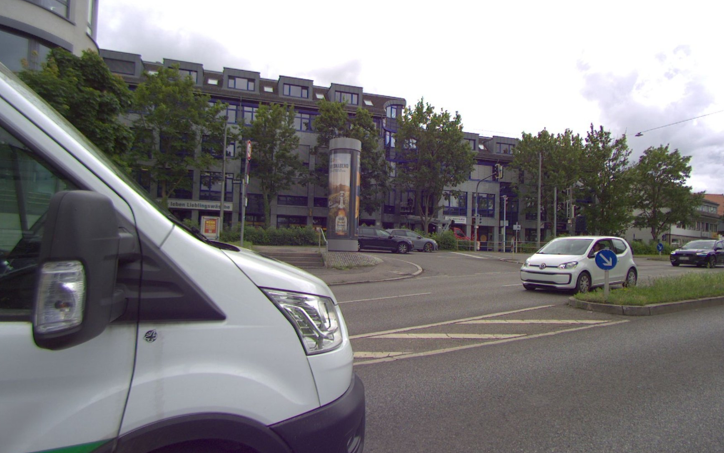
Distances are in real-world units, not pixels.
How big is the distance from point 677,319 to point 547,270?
13.5 feet

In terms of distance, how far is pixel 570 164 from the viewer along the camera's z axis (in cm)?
4583

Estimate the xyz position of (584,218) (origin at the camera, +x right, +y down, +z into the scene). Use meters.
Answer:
(30.83, -1.00, 57.45)

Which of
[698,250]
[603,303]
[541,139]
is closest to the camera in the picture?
[603,303]

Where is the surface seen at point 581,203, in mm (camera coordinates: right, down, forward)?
(26382, -2649, 49925)

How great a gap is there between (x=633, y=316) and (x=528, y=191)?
152 feet

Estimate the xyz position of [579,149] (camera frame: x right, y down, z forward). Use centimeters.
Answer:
(2553, -864, 4867)

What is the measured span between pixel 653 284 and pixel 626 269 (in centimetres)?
234

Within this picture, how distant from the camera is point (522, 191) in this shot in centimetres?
4626

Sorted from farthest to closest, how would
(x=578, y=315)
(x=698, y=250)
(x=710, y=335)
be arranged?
(x=698, y=250)
(x=578, y=315)
(x=710, y=335)

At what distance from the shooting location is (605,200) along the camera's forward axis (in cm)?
4774

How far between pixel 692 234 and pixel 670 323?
7241cm

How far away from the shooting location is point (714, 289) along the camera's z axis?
963cm

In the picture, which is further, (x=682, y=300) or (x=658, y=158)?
(x=658, y=158)

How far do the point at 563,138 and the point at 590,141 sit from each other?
468 centimetres

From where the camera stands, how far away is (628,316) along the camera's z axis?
305 inches

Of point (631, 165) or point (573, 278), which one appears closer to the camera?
point (573, 278)

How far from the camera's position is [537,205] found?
45.6 meters

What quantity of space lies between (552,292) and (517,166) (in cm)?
4428

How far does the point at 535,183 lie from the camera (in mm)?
51309

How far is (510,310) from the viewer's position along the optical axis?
7585 mm

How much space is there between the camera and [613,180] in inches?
1913

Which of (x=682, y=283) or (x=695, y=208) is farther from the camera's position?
(x=695, y=208)
